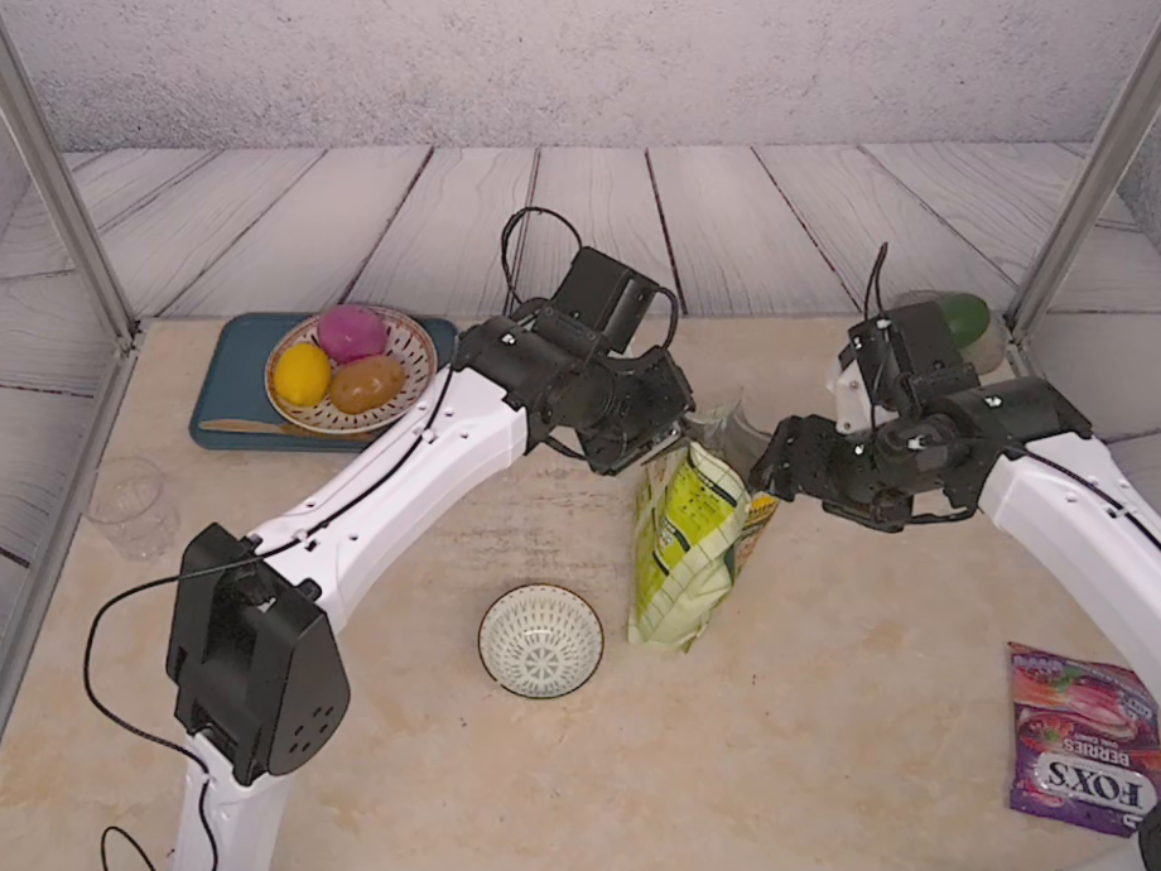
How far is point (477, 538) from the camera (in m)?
1.03
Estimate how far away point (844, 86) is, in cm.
102.4
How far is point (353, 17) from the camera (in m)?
0.97
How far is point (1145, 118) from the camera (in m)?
1.01
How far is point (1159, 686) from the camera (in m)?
0.48
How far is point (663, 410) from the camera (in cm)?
73.8
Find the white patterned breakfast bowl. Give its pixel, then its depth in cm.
(538, 640), 94.0 cm
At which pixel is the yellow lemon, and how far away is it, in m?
(302, 373), 1.112 m
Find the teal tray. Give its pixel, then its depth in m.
(232, 385), 1.160 m
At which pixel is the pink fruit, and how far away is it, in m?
(350, 332), 1.131 m
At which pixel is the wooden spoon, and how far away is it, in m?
(213, 423), 1.129 m
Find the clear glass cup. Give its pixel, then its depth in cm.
(125, 489), 103.1 cm
